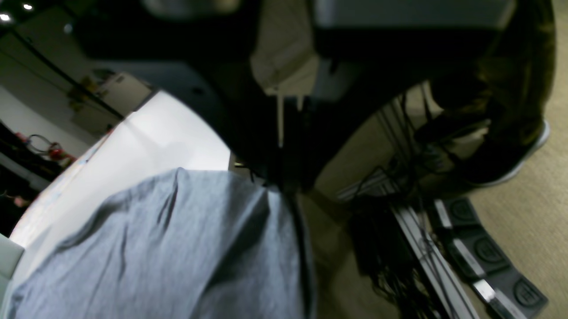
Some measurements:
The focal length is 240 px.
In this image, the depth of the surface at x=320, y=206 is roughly 102.0 cm.
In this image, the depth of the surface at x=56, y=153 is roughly 230.2 cm.
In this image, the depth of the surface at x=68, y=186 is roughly 78.0 cm.
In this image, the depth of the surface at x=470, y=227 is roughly 66.4 cm.
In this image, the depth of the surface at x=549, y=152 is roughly 68.1 cm.
